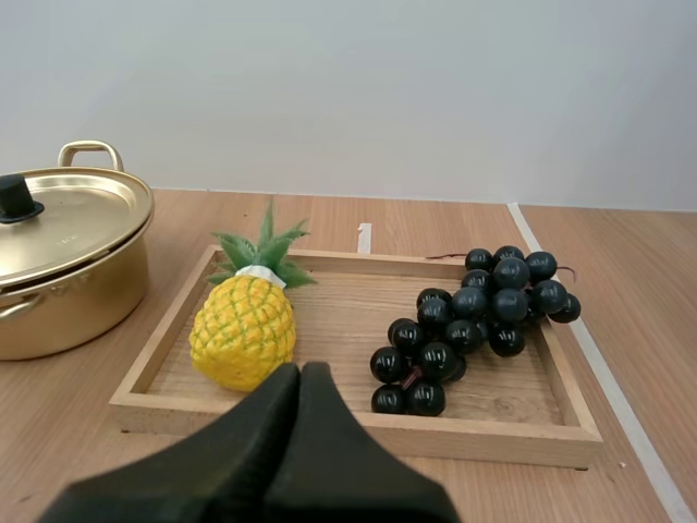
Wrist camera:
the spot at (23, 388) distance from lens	26.5 centimetres.
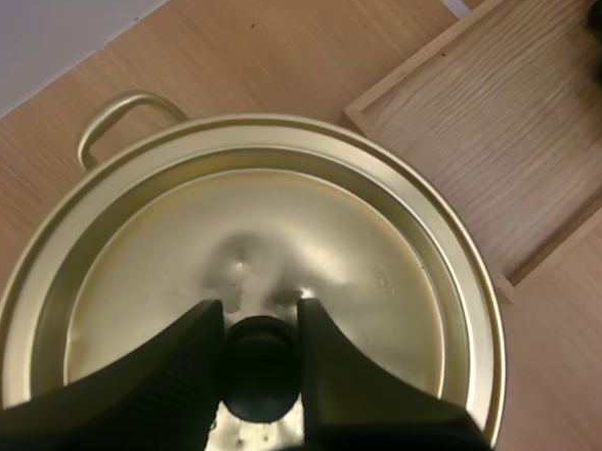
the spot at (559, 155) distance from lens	27.0 centimetres.
